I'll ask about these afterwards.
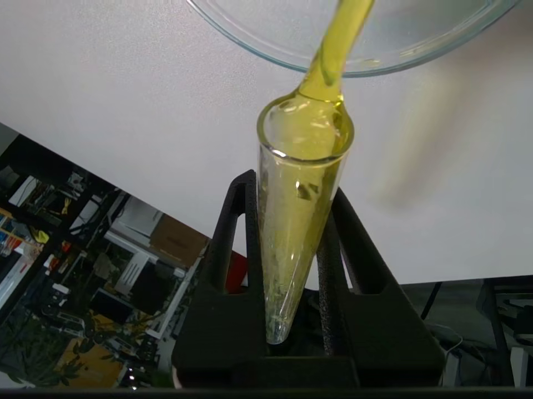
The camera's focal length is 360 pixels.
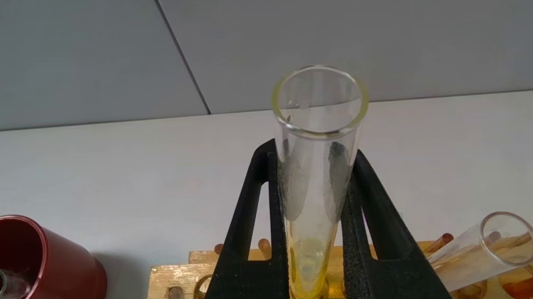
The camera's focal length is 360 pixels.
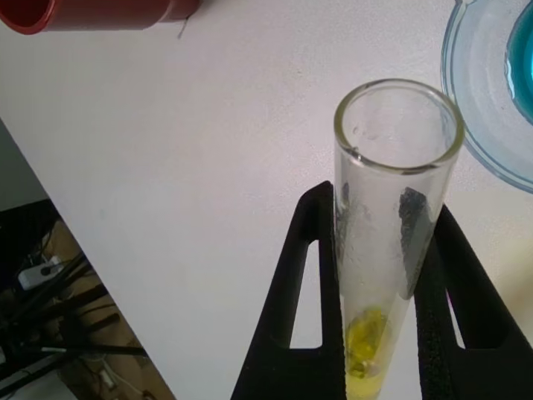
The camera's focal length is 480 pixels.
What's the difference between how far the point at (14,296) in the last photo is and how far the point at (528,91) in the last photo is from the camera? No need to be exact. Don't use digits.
ninety-two inches
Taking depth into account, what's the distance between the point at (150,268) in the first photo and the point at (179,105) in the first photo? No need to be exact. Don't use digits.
one hundred ten inches
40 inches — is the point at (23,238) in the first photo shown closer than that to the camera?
no
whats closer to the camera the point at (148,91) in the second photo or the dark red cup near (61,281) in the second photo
the dark red cup near (61,281) in the second photo
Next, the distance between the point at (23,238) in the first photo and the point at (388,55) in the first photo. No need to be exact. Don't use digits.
ninety-four inches
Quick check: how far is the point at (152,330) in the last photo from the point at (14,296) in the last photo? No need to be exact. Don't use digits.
ninety-five inches
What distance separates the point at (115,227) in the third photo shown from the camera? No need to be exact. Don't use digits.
seventeen inches
